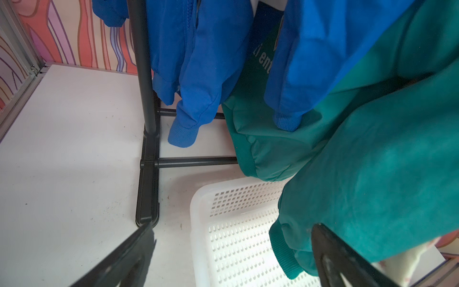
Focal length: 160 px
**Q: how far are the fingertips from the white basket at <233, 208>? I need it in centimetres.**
Approximately 27 cm.

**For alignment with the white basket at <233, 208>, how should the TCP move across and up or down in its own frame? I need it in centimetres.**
Right 1 cm and down 19 cm.

